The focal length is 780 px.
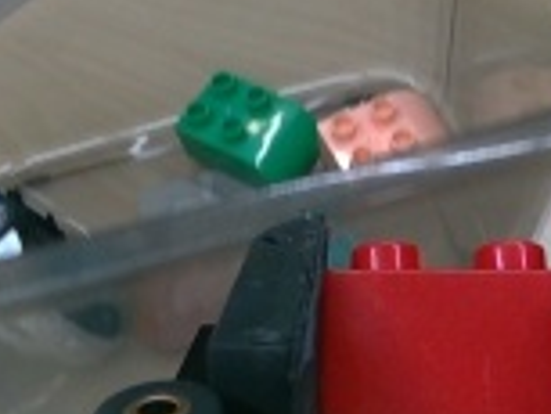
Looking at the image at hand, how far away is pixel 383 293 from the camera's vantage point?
0.309 feet

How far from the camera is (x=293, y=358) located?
0.241 feet

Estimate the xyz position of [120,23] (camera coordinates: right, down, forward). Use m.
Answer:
(-0.056, -0.069, 0.305)

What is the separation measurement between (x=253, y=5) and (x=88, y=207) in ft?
0.333

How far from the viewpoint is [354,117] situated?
0.963ft

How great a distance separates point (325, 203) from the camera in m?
0.149

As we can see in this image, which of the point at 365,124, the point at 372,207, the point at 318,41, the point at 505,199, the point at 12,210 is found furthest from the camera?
the point at 318,41

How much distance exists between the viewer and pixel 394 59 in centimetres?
32.9

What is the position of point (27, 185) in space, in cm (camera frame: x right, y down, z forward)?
(-9.8, -0.8, 33.0)

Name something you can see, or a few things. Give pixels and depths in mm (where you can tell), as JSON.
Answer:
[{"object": "salmon-pink brick", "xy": [387, 124], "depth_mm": 288}, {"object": "smoky transparent plastic storage bin", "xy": [163, 253]}, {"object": "red rectangular plastic building brick", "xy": [448, 347], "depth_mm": 91}, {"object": "green studded brick", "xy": [250, 124], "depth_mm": 301}]

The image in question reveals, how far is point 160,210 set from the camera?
310 mm

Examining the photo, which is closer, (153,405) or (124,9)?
(153,405)

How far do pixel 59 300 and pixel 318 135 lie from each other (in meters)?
0.167

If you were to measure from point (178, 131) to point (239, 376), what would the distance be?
241 mm

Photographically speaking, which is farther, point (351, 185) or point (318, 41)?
point (318, 41)

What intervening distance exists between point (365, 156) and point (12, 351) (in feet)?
0.451

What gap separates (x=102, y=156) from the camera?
33.0 centimetres

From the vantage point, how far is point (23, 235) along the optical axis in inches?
10.25
